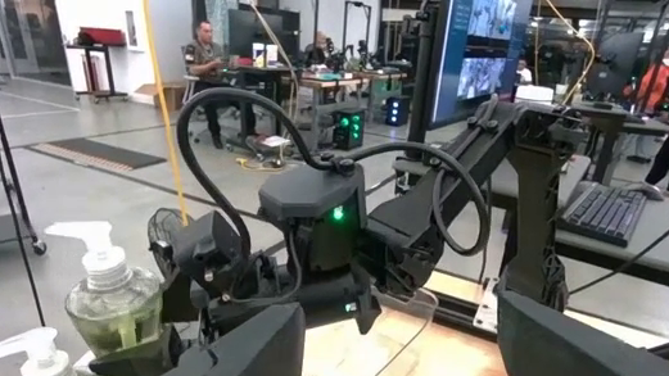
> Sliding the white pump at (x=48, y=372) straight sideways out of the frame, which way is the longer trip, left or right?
right
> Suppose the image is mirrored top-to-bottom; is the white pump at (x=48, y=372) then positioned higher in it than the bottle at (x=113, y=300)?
yes
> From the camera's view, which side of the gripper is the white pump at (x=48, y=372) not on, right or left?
right
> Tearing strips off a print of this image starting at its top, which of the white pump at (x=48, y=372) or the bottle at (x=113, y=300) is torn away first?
the bottle
